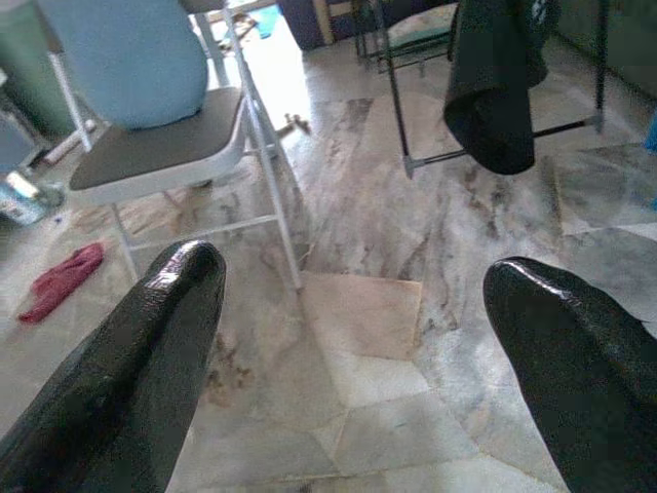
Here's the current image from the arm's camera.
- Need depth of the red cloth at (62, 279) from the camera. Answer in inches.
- 48.4 inches, roughly.
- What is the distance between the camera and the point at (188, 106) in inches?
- Maybe 35.3 inches.
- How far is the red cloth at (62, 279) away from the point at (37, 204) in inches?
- Around 18.9 inches, point to point.
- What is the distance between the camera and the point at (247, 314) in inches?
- The camera is 39.6 inches from the point at (247, 314).
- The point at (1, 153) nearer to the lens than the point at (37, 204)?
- yes
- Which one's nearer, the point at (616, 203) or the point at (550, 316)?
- Should be the point at (550, 316).
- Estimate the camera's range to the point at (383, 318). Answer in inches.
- About 35.9 inches from the camera.
